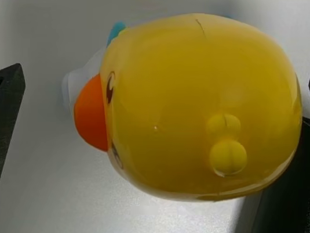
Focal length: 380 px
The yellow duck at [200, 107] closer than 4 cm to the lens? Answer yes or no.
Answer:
no
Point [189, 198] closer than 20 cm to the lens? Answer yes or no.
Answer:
yes
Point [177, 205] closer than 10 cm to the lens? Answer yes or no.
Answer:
no
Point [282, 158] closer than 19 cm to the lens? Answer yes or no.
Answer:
yes
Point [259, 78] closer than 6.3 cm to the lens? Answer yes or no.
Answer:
no
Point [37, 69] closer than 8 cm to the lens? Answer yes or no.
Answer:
no
